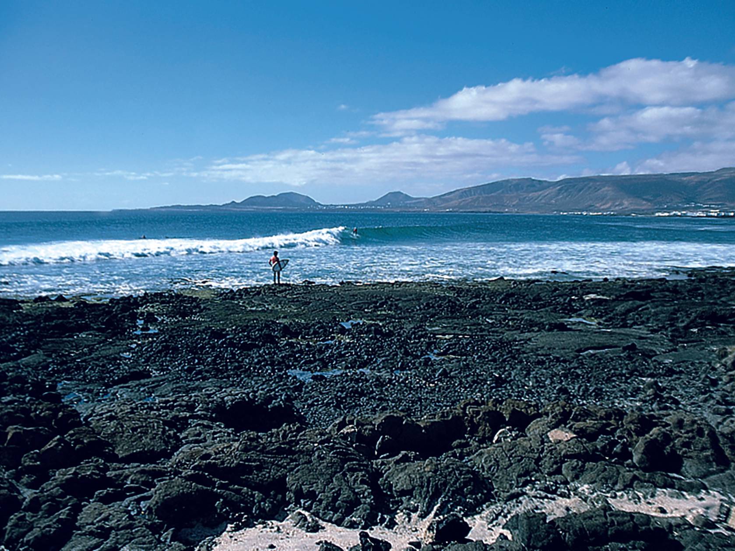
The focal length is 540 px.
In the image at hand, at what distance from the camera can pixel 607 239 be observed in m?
52.6

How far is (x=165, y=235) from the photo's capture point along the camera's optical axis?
64.2m

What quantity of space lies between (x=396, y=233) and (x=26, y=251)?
3385cm

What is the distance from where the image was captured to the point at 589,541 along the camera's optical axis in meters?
4.77

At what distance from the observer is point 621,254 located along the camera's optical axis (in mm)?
35709

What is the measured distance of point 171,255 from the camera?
35341 millimetres

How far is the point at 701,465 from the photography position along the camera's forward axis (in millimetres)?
6003

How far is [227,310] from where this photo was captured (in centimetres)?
1673

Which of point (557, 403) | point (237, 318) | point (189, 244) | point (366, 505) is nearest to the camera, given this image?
point (366, 505)

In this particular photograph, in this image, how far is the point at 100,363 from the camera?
1122 centimetres

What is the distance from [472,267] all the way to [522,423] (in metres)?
21.6

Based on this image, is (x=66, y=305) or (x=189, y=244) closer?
(x=66, y=305)

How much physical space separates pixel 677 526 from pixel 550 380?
4917 millimetres

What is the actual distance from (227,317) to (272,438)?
9.30 m

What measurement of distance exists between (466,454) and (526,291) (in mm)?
13462

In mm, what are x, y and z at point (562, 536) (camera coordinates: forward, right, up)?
(4804, 1748, -2338)

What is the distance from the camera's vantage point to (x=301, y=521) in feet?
17.8

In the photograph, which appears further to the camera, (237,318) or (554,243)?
(554,243)

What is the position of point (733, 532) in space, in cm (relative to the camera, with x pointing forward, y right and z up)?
(491, 338, -237)

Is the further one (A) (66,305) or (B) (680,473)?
(A) (66,305)

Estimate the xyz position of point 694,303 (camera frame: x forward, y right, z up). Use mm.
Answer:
(16487, 10108, -882)

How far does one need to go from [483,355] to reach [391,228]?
4697cm

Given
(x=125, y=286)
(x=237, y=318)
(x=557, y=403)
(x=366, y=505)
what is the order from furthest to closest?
(x=125, y=286), (x=237, y=318), (x=557, y=403), (x=366, y=505)
